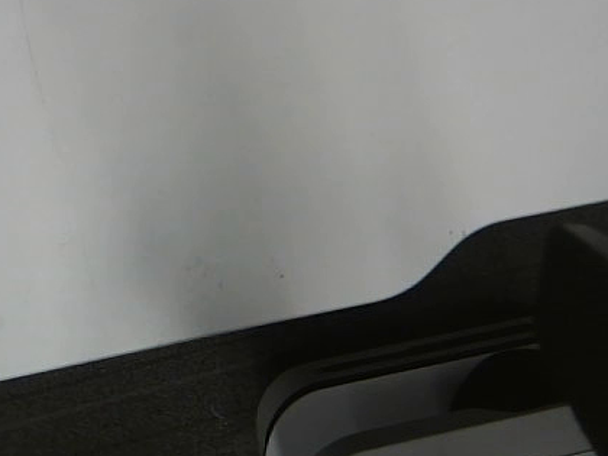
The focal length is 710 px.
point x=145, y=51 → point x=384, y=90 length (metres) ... 0.11
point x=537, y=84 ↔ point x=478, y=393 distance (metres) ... 0.44
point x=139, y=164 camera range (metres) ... 0.31
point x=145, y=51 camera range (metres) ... 0.31
